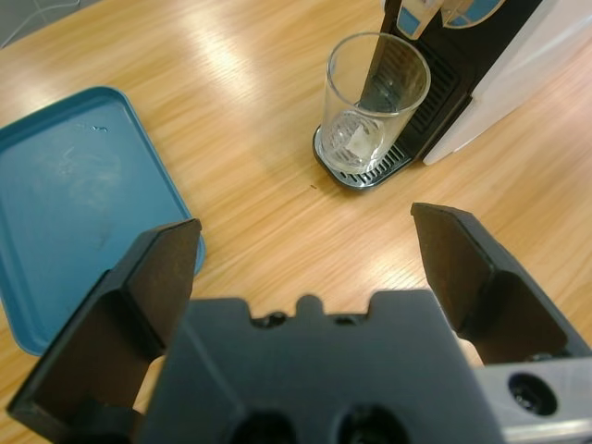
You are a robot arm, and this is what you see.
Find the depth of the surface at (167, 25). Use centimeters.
33.1

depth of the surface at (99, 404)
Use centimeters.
6.0

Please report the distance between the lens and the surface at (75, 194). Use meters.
0.264

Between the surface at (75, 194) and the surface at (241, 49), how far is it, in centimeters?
24.4

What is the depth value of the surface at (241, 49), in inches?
12.8

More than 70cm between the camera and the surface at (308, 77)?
No.

